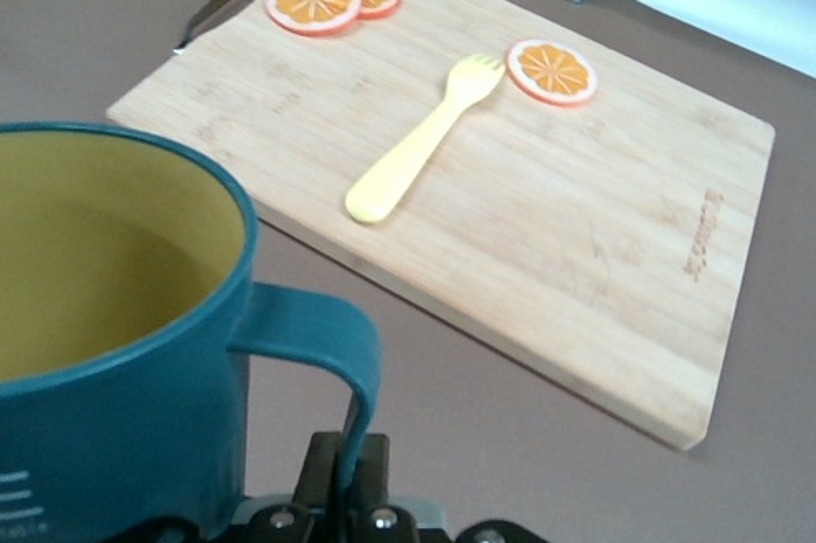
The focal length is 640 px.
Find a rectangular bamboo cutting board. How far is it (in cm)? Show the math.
Position in the image: (575, 235)
Edge pixels: (231, 20), (738, 295)
Size in the image = √((738 − 231)² + (295 − 20)²) = 577 px
Actual size ≈ 32.2 cm
Distance = focal length × actual size / size in the image = 640 × 32.2 / 577 = 35.7 cm
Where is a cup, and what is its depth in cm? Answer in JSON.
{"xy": [61, 312], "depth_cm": 15.3}
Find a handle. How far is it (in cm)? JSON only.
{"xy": [374, 197], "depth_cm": 31.7}
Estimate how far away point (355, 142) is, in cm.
34.3
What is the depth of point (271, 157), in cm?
32.8
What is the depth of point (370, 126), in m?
0.351
